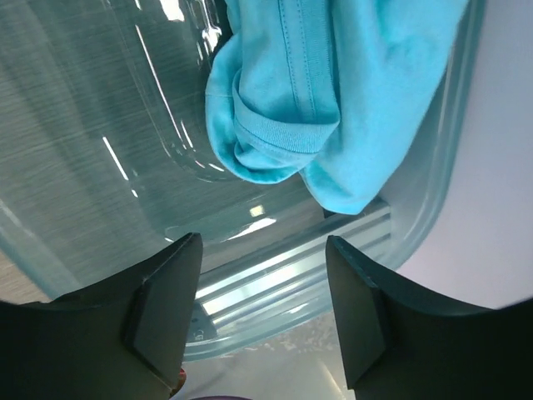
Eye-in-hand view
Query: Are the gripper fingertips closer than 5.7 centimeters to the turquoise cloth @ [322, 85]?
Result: Nope
